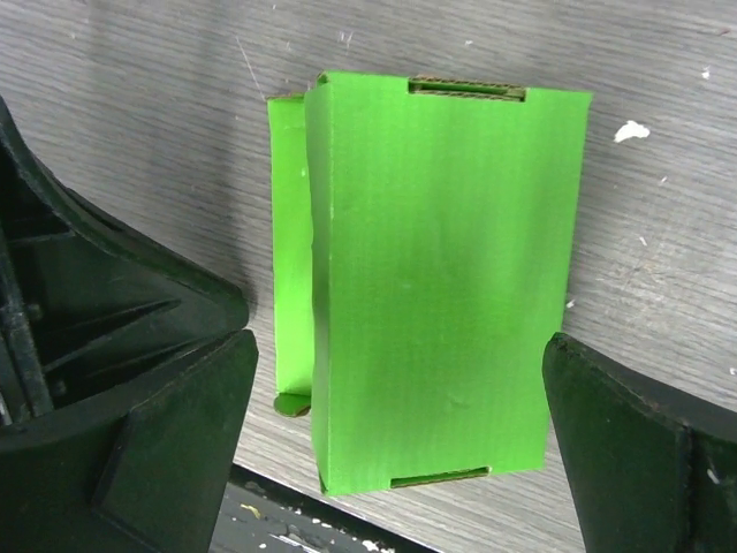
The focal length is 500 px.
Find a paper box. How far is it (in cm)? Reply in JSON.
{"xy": [426, 166], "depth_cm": 14.1}
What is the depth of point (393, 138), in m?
0.14
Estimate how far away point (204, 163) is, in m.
0.20
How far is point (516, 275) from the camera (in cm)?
15.6
